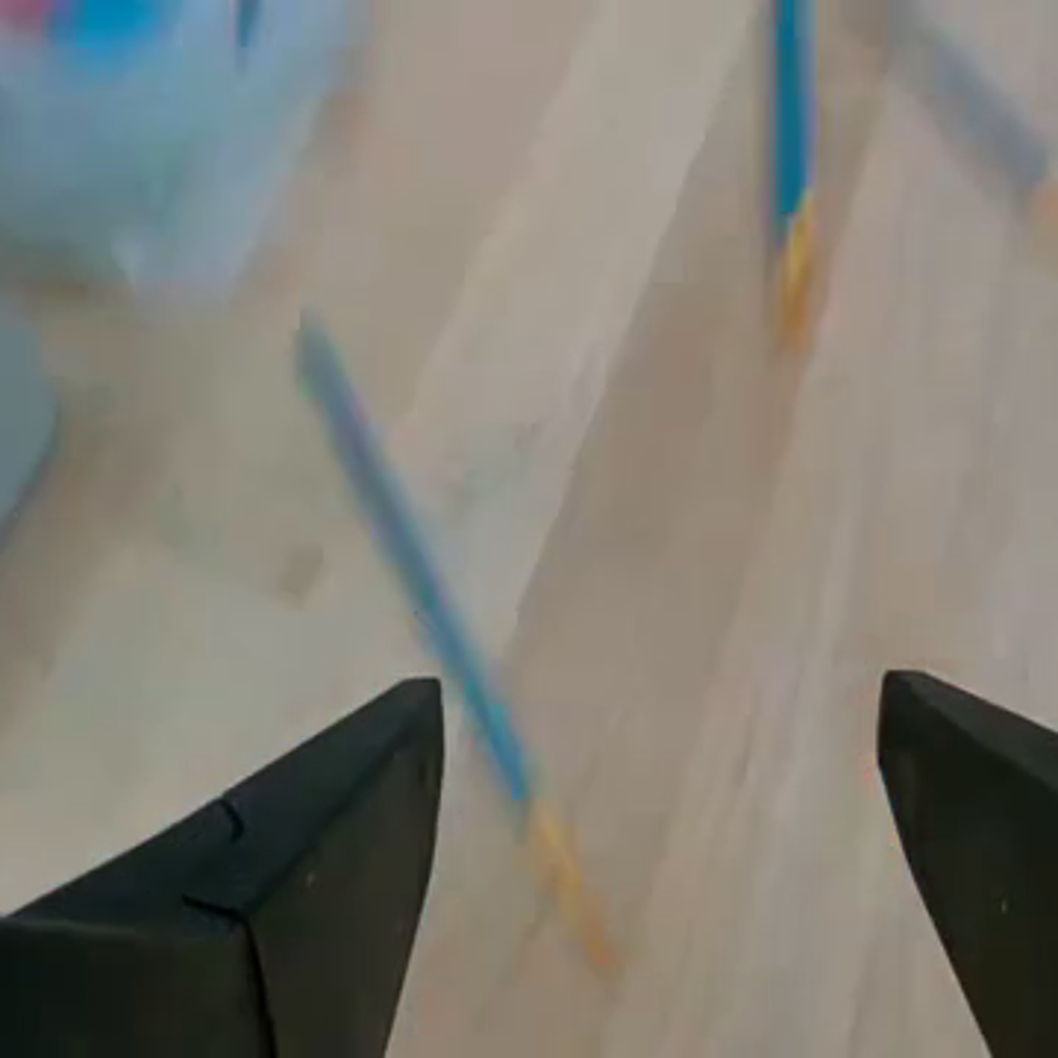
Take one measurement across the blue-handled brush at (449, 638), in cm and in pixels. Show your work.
Actual span: about 17.1 cm
Opposite edges: (300, 328), (610, 971)
Span in the image = sqrt((610 - 300)^2 + (971 - 328)^2) = 714 px
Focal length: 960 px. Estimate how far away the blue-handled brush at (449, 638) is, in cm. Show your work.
Distance from the camera = focal length * actual span / span in the image = 960 * 17.1 / 714 = 23.0 cm
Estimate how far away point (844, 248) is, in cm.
27.2
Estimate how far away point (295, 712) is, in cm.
20.9
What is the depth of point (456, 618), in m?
0.22
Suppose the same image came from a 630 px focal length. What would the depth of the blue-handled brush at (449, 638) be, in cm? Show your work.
Distance from the camera = focal length * actual span / span in the image = 630 * 17.1 / 714 = 15.1 cm
